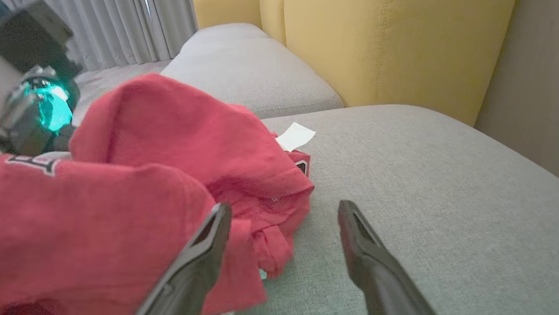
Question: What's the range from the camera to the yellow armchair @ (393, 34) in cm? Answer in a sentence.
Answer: That's 53.3 cm.

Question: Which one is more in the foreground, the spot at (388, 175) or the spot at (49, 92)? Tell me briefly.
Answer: Looks like the spot at (49, 92).

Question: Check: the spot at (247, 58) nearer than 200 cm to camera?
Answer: Yes.

